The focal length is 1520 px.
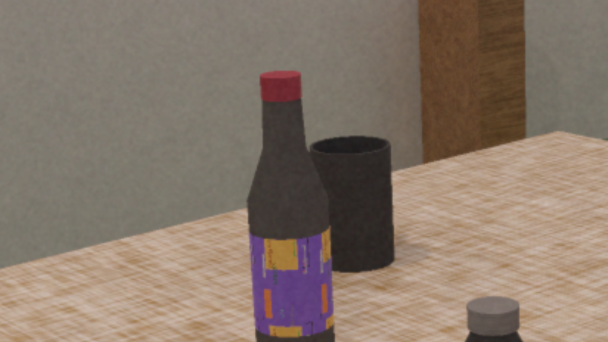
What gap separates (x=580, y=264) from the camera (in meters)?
1.375

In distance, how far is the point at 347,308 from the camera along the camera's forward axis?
1292 millimetres

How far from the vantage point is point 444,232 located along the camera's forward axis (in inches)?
58.86

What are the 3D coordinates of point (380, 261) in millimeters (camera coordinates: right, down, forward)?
(70, 83, 1391)

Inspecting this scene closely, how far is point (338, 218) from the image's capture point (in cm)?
137.6

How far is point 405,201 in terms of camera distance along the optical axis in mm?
1612

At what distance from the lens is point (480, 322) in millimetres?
849

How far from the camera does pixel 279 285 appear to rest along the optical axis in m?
1.111

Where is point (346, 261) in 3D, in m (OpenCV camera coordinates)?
(0.038, 0.083, 1.385)

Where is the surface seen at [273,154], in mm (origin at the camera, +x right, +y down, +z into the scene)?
(-22, -12, 1101)

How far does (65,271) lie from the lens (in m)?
1.434

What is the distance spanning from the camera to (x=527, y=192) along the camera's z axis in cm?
162.1
